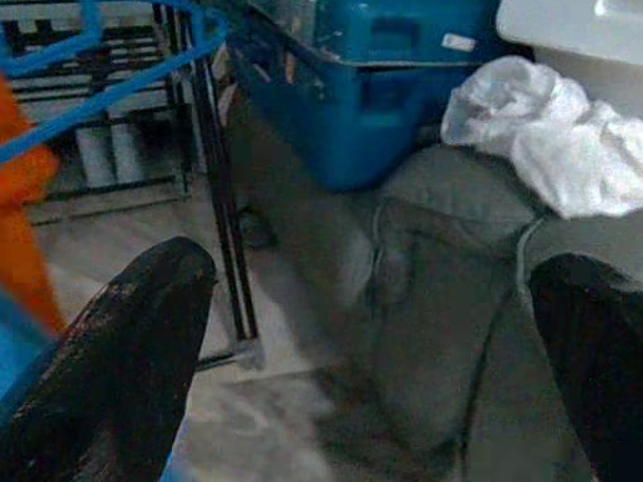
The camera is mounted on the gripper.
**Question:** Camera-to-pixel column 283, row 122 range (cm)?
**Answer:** ~83.7 centimeters

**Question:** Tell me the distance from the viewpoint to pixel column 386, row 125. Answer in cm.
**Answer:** ~69.3 centimeters

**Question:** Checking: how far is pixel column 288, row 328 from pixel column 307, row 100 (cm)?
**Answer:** ~57.1 centimeters

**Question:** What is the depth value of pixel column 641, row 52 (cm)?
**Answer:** ~48.9 centimeters

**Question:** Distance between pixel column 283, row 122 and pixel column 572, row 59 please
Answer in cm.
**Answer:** ~44.2 centimeters

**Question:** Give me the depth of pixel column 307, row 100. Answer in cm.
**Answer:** ~71.1 centimeters

